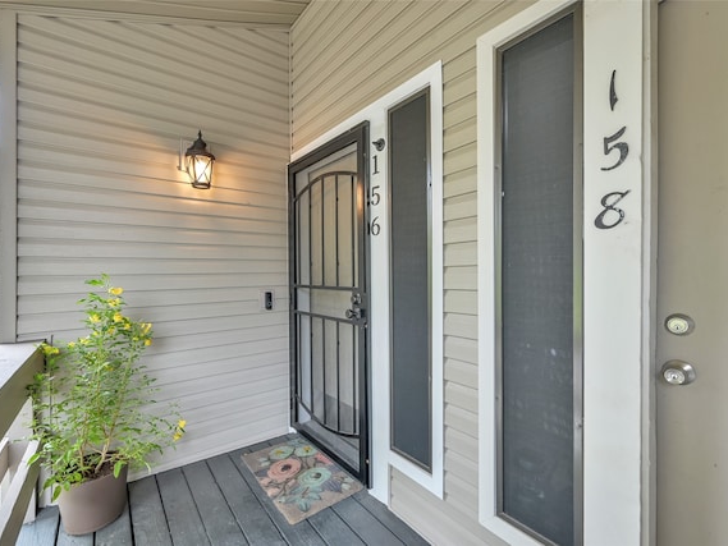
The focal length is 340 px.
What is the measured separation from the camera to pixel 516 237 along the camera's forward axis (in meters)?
1.32

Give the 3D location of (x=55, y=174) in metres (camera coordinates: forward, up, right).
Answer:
(1.98, 0.57, -1.79)

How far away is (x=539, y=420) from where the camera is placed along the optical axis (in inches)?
50.0

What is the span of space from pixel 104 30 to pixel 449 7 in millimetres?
2116

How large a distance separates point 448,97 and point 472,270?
2.57ft

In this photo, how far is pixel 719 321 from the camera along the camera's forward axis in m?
0.97

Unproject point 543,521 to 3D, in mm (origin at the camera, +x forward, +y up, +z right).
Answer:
(1269, -911, 657)

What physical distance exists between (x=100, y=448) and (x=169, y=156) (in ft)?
6.23

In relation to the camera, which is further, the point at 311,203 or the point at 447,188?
the point at 311,203

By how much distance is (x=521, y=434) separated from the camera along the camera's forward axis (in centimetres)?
132

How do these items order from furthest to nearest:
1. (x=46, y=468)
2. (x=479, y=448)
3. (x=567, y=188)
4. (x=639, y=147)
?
1. (x=46, y=468)
2. (x=479, y=448)
3. (x=567, y=188)
4. (x=639, y=147)

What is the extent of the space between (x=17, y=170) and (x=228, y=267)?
4.07 feet

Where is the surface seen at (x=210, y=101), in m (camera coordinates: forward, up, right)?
(2.47, 1.24, -1.11)

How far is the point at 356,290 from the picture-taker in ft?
6.82

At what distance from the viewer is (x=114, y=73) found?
216cm

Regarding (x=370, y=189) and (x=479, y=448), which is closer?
(x=479, y=448)

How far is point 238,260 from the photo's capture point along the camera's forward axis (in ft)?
8.48

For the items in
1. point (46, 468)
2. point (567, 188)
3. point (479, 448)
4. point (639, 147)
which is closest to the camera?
point (639, 147)

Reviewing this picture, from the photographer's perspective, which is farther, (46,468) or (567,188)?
(46,468)

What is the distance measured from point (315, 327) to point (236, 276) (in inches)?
27.9

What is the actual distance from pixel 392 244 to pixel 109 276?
1762 millimetres

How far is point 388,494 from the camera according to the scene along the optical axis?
1.91 meters

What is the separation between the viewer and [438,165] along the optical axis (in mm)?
1584
